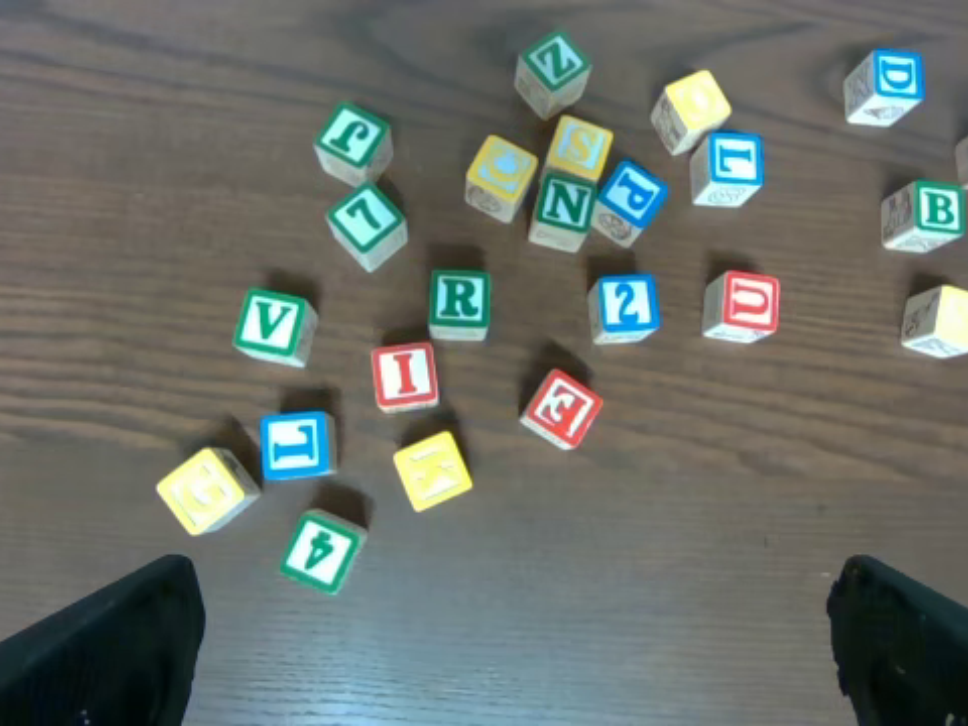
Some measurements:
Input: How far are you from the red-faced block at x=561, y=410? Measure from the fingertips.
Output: 23.3 centimetres
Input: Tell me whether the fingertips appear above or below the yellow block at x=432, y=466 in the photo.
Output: Below
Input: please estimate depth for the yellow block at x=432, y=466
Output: 31.5 centimetres
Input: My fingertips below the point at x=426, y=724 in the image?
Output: No
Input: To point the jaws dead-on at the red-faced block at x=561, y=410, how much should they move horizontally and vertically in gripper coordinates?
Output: Right: 2.5 centimetres, then down: 9.2 centimetres
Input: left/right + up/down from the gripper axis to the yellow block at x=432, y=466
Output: Left: 3.7 centimetres, then down: 11.1 centimetres
